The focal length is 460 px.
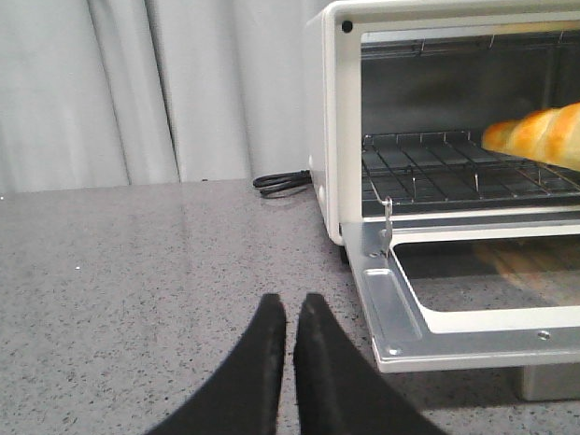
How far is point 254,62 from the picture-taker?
2.158ft

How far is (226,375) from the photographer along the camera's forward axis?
0.08 m

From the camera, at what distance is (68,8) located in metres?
0.59

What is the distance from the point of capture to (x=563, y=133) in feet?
1.12

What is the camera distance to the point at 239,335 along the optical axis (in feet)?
1.01

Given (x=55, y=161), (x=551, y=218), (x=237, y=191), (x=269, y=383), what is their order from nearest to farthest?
(x=269, y=383)
(x=551, y=218)
(x=237, y=191)
(x=55, y=161)

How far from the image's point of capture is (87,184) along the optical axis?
676mm

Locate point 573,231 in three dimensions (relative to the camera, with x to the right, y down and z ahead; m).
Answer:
(0.210, 0.010, 0.343)

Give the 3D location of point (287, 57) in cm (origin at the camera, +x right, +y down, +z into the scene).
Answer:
(-0.4, -23.1, 65.6)

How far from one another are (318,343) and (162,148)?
0.61 m

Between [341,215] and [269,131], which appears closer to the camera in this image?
[341,215]

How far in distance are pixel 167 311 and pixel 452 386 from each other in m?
0.20

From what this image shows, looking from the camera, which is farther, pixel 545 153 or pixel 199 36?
pixel 199 36

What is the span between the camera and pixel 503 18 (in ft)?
1.03

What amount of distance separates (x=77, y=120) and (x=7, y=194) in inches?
6.06

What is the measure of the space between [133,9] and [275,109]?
0.23m

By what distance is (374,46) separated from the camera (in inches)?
13.49

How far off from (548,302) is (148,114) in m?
0.53

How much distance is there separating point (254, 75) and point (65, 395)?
19.98 inches

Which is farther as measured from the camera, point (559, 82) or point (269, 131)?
point (269, 131)

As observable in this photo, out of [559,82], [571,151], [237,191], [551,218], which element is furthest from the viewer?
[237,191]

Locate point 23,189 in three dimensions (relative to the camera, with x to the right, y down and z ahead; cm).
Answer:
(-39.3, -4.1, 68.6)

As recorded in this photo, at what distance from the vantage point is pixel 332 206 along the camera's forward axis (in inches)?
14.08
